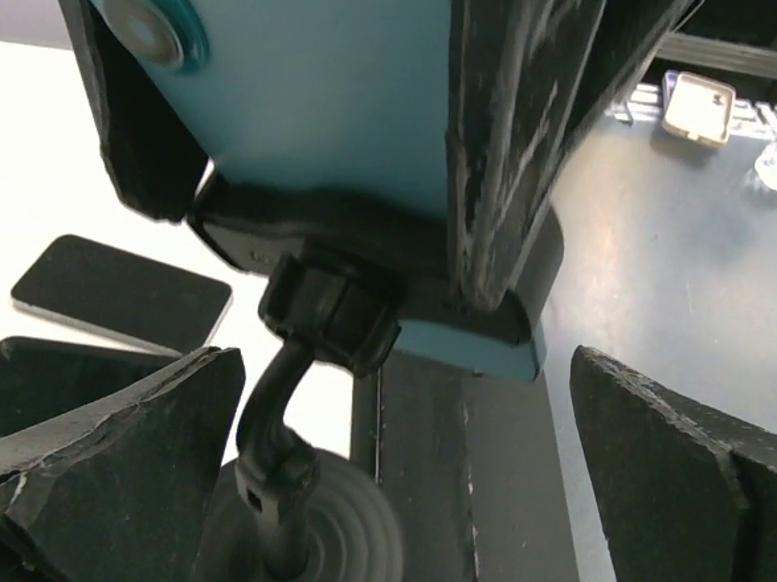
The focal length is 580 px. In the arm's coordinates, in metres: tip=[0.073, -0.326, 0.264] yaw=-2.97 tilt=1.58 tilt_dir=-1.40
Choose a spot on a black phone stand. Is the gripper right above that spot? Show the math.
Black phone stand: at (281, 431)
Going straight down, the gripper lands at: (401, 361)
Gap right in the image: about -0.027 m
Gap up in the image: about -0.027 m
Image right, in the arm's axes = (cos(yaw), sin(yaw)) = (cos(-2.97), sin(-2.97)) = (-0.985, -0.171)
Image up, in the arm's axes = (-sin(yaw), cos(yaw)) = (0.171, -0.985)
Move = gap right * image right + gap up * image up = -0.027 * (-0.985, -0.171) + (-0.027) * (0.171, -0.985) = (0.022, 0.031) m
New position = tip + move = (0.073, -0.326) + (0.022, 0.031) = (0.095, -0.295) m
Length of the move = sqrt(0.022^2 + 0.031^2) = 0.038 m
Lined up (within 0.02 m)? 0.038 >= 0.02, so no
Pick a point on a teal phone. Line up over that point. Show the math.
Teal phone: at (303, 86)
Going straight down, the gripper lands at: (401, 361)
Gap right in the image: about -0.028 m
Gap up in the image: about 0.002 m
Image right, in the arm's axes = (cos(yaw), sin(yaw)) = (cos(-2.97), sin(-2.97)) = (-0.985, -0.171)
Image up, in the arm's axes = (-sin(yaw), cos(yaw)) = (0.171, -0.985)
Move = gap right * image right + gap up * image up = -0.028 * (-0.985, -0.171) + 0.002 * (0.171, -0.985) = (0.028, 0.003) m
New position = tip + move = (0.073, -0.326) + (0.028, 0.003) = (0.101, -0.323) m
Length of the move = sqrt(0.028^2 + 0.003^2) = 0.028 m
Lined up to begin with (within 0.02 m)? 0.028 >= 0.02, so no
